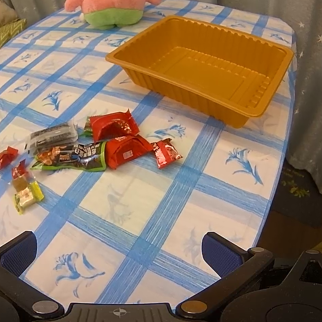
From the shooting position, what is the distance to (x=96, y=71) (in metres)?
0.493

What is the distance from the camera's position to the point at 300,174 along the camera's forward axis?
1.176 metres

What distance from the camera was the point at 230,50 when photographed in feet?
1.497

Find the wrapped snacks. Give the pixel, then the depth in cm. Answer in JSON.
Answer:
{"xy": [83, 152], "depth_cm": 33.9}

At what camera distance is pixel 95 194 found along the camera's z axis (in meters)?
0.314

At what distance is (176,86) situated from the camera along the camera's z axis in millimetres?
367

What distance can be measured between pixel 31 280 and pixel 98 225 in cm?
10.5

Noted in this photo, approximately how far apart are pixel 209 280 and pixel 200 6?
0.776 meters

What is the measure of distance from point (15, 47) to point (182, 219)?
2.350 feet

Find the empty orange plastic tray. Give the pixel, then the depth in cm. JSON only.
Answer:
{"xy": [201, 71], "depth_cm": 46.1}

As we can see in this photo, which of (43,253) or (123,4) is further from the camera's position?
(123,4)

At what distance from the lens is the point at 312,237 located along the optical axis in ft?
3.268

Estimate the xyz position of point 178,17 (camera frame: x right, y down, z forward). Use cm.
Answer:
(4.8, -30.5, 48.2)

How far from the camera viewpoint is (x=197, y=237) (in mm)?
273

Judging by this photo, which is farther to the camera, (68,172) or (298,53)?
(298,53)

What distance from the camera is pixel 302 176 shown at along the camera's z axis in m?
1.170

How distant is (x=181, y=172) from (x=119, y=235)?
114mm

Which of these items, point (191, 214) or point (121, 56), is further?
point (121, 56)

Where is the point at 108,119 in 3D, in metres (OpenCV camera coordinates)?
(-0.072, -0.059, 0.352)
